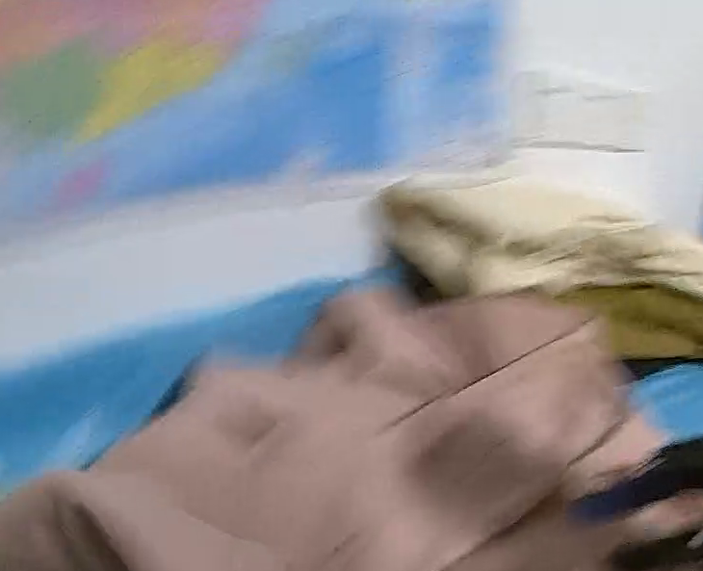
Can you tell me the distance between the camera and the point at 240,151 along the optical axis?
0.507 metres

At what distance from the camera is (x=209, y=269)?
1.745ft

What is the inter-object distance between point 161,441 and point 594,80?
2.230ft

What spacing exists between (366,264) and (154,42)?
0.311m

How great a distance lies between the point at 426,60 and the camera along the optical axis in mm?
569

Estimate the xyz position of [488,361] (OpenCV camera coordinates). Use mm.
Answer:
(116, 60, 488)

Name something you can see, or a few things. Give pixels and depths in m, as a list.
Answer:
- jacket (436,479): 0.361 m

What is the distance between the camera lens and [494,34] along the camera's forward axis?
59.7 cm

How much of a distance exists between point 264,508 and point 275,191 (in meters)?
0.301

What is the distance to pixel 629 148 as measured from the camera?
796mm

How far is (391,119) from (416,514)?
1.265 feet

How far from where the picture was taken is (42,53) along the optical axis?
1.258 ft

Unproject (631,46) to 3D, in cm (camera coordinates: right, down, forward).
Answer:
(38.8, -35.1, 71.0)

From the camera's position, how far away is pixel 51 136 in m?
0.411

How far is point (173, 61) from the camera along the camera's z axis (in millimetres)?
445
